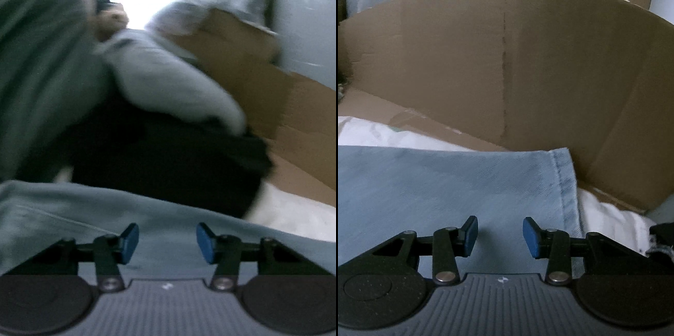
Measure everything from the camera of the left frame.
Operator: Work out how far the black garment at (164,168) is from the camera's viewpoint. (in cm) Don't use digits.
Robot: twenty-four centimetres
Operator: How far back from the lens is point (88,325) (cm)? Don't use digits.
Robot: three centimetres
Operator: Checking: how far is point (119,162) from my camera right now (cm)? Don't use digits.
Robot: twenty-five centimetres
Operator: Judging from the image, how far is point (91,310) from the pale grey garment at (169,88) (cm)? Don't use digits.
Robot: twenty-five centimetres
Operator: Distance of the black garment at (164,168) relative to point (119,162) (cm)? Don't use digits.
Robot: six centimetres
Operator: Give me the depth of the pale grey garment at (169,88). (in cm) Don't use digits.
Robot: twenty-four centimetres
